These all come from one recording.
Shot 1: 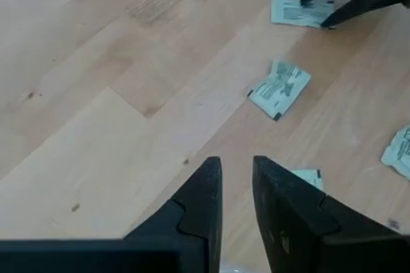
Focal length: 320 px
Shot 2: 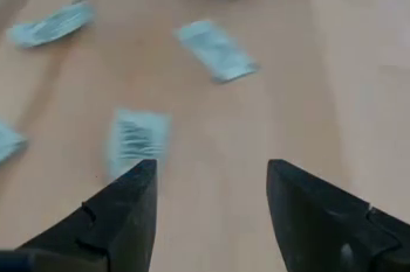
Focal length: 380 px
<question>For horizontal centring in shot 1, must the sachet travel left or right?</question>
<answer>Left.</answer>
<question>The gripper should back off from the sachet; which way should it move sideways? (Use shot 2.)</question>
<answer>Right.</answer>
